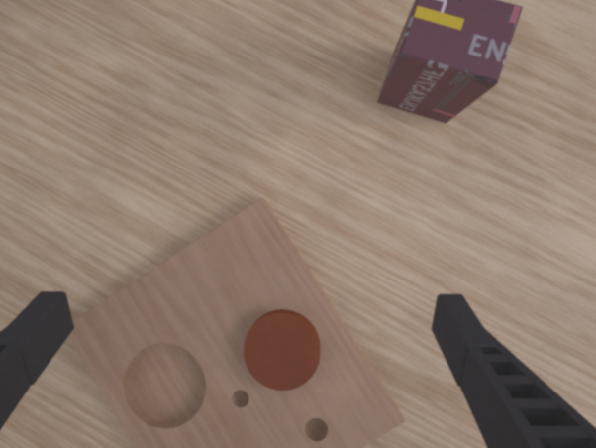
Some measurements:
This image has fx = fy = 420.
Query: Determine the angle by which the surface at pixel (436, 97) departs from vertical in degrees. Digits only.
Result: 0
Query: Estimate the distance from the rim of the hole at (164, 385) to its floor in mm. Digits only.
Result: 6
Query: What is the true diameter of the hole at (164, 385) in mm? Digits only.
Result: 39
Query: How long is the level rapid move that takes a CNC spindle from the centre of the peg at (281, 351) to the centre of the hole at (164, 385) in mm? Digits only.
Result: 58
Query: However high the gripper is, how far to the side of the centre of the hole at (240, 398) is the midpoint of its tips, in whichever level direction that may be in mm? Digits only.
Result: 57
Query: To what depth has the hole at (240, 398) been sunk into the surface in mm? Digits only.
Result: 4
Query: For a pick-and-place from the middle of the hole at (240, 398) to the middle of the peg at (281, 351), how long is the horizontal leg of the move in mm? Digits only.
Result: 31
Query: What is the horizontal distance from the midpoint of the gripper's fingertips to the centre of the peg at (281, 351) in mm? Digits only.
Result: 31
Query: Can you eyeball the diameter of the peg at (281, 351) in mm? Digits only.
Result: 34
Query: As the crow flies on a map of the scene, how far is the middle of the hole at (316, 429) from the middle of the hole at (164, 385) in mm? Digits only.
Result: 72
